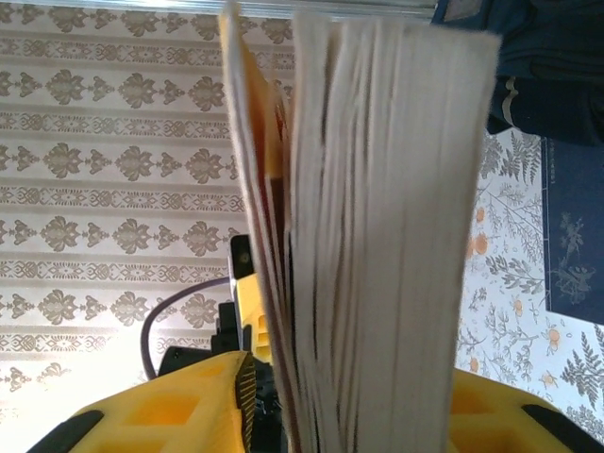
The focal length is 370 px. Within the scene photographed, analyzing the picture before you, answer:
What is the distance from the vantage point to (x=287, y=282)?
0.062 m

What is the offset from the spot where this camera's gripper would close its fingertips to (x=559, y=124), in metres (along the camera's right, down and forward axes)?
(0.186, -0.111, 0.175)

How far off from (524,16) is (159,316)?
2.338 ft

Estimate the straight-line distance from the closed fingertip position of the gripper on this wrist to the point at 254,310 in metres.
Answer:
0.132

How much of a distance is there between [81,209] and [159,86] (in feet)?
0.925

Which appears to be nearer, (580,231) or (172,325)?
(580,231)

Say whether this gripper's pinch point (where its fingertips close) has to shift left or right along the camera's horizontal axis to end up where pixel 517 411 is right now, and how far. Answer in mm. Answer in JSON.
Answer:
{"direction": "right", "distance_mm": 34}

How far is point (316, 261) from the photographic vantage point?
2.34 inches

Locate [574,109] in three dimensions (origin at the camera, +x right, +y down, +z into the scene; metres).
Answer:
(0.184, -0.080, 0.249)

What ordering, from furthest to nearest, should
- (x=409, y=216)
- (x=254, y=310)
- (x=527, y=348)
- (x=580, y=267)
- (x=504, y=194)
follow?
1. (x=504, y=194)
2. (x=527, y=348)
3. (x=580, y=267)
4. (x=254, y=310)
5. (x=409, y=216)

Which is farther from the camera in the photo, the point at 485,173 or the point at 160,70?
the point at 160,70

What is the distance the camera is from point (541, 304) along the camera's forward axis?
0.366 meters

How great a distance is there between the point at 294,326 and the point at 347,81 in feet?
0.130

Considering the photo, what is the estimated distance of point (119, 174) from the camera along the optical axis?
708 mm

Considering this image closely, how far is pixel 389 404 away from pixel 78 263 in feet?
2.585

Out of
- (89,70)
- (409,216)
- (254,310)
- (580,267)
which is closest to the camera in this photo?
(409,216)

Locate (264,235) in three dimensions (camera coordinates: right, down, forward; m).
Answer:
(-0.007, 0.002, 0.061)

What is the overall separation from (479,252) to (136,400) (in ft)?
1.644

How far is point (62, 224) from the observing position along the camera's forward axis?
2.306 feet

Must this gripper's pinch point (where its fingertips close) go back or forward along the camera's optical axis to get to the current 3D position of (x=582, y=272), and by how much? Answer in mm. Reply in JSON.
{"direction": "forward", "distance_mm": 207}

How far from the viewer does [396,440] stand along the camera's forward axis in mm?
61

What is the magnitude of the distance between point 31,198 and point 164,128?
11.30 inches

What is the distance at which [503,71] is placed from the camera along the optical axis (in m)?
0.277

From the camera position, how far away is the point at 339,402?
6.1 centimetres

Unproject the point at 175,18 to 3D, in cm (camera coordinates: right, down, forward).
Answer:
(-25.3, -40.5, 71.1)

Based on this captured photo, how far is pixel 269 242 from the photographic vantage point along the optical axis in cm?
6.1

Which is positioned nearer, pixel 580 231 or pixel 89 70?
pixel 580 231
